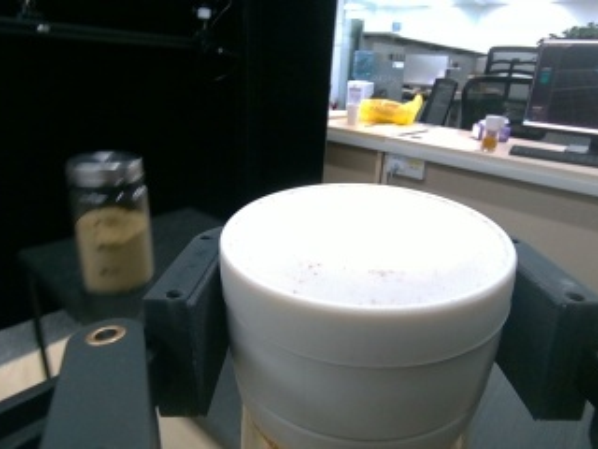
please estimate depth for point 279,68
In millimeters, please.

1460 millimeters

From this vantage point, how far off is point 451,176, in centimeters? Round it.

147 centimeters

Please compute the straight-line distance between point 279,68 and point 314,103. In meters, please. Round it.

0.18 meters

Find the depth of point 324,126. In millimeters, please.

1470 millimeters

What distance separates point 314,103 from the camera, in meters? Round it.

1.45 meters

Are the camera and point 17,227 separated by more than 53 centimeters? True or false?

true

